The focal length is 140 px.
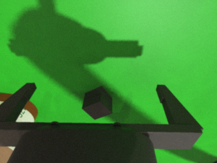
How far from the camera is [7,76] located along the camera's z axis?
0.611 feet

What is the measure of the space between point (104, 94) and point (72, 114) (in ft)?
0.273

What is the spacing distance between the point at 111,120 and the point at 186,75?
141 millimetres

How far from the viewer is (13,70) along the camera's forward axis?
7.06 inches

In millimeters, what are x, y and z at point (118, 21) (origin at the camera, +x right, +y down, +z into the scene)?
(10, -60, 135)

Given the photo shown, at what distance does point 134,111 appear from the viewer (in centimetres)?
23.0

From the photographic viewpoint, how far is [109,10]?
129mm

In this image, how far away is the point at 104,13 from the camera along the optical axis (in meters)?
0.131

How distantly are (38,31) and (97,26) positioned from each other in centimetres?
6.2

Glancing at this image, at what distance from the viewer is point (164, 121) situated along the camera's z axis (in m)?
0.246

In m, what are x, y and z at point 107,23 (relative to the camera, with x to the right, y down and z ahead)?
(-0.001, -0.058, 0.137)

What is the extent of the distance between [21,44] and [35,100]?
94 millimetres

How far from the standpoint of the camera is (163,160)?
35.8cm

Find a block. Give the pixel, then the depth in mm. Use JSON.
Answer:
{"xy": [97, 103], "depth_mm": 174}

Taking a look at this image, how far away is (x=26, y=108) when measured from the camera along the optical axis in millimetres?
209
